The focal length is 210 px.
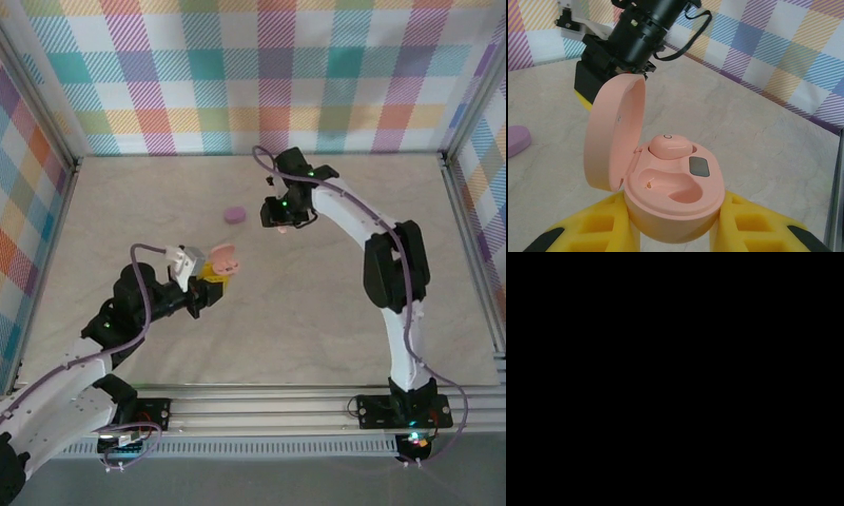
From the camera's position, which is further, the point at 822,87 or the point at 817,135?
the point at 822,87

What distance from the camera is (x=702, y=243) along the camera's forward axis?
0.927ft

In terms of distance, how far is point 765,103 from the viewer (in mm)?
632

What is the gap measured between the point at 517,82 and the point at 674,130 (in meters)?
0.370

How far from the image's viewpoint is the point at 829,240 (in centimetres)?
32.7

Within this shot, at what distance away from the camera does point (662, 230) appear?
67 mm

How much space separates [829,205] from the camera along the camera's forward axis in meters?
0.380

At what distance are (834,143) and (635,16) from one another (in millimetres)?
592

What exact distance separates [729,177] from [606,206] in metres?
0.341

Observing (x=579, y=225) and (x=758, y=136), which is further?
(x=758, y=136)

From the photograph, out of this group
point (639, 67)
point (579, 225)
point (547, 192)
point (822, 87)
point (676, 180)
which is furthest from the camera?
point (822, 87)

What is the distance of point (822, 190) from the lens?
40.6 cm

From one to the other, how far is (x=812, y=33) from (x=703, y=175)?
27.47 inches

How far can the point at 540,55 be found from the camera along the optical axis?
0.538m

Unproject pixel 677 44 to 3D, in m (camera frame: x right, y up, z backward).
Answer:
(0.018, 0.350, -0.875)

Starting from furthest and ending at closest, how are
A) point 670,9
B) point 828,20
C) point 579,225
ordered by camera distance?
point 828,20 > point 670,9 > point 579,225

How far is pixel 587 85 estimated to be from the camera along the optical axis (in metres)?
0.258

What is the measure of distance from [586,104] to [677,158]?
0.703ft

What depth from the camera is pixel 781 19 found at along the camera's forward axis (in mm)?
617

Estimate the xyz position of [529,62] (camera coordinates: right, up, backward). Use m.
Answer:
(-0.370, 0.166, -0.525)

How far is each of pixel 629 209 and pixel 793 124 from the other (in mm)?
620

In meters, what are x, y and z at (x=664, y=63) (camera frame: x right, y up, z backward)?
(-0.030, 0.213, -0.696)
